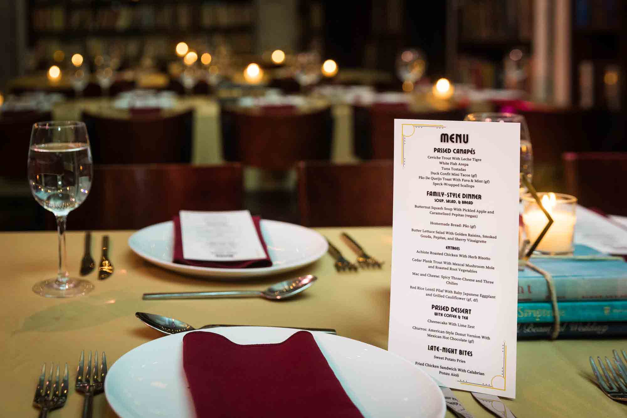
width of the wine glass at [60, 189] in scene (inches) = 2.6
object length the soup spoon at [267, 293] (inches) = 7.6
the white charger plate at [273, 234] maximum length (inches) = 9.8
the wine glass at [60, 189] length estimate (inches) = 7.7
the spoon at [183, 327] depth value (inches) = 41.8
the spoon at [183, 327] tip-to-tip length (inches) = 8.0
